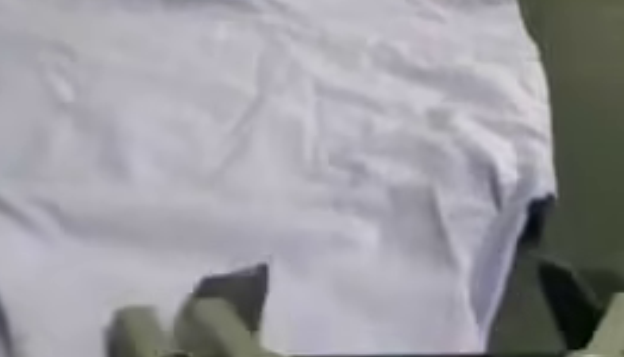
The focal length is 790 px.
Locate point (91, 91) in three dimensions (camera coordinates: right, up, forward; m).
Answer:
(-0.105, 0.042, 0.383)

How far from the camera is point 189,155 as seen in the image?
34.8 cm

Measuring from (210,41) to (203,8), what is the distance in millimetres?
33

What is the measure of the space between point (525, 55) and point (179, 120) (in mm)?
174

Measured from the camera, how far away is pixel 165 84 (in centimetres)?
38.6

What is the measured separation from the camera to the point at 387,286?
286 millimetres

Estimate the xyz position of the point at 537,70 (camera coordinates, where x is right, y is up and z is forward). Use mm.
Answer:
(112, 54, 380)

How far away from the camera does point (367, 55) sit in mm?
394

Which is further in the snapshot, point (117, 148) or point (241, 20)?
point (241, 20)

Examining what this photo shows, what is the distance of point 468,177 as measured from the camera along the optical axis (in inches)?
12.56

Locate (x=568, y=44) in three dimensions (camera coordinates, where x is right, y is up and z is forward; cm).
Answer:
(13.6, 7.1, 40.3)

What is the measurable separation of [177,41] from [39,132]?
89 millimetres

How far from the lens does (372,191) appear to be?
318 millimetres

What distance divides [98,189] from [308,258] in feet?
0.32

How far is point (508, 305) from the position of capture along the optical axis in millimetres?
288

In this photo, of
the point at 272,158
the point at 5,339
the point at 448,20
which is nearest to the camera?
the point at 5,339

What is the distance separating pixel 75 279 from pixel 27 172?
6.7 centimetres

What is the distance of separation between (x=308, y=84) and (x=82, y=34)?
5.25 inches

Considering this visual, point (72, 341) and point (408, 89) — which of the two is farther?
point (408, 89)

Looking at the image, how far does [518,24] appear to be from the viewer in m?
0.41

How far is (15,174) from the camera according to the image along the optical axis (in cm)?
34.4

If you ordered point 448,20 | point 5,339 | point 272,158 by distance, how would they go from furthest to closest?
1. point 448,20
2. point 272,158
3. point 5,339

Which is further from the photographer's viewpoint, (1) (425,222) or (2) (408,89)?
(2) (408,89)
